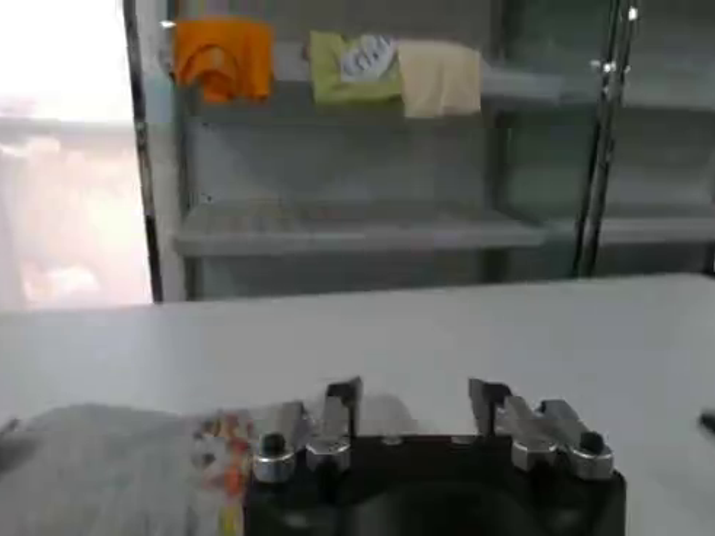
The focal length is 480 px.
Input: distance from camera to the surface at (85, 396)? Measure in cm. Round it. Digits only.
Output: 36
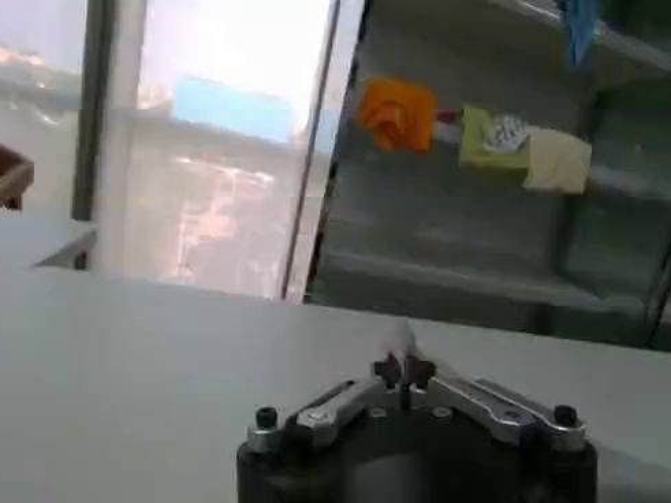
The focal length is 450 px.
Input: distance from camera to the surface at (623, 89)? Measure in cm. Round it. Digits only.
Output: 144
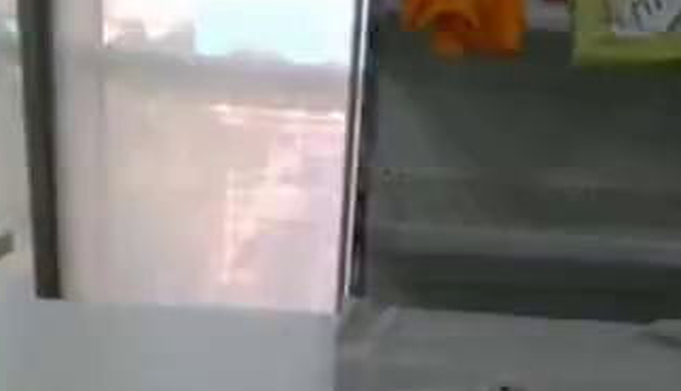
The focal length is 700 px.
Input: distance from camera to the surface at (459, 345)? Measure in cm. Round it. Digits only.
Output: 52
